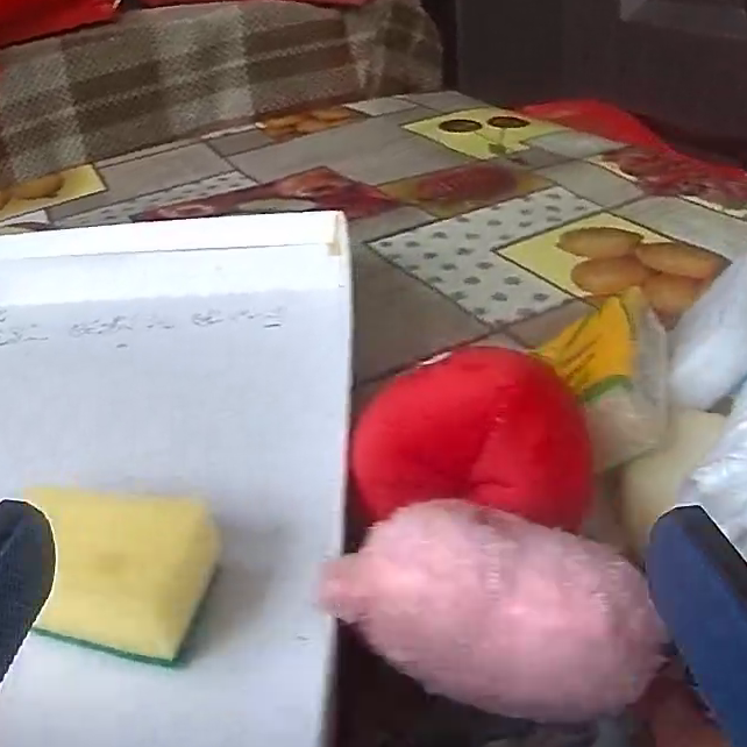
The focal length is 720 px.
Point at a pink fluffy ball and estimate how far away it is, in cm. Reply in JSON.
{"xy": [510, 614], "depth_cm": 12.6}
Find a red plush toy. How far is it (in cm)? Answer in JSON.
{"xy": [477, 426], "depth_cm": 17.5}
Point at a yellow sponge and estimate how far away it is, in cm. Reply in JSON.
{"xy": [135, 562], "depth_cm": 17.2}
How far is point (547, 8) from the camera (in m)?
0.900
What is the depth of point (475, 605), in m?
0.128
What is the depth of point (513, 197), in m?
0.472
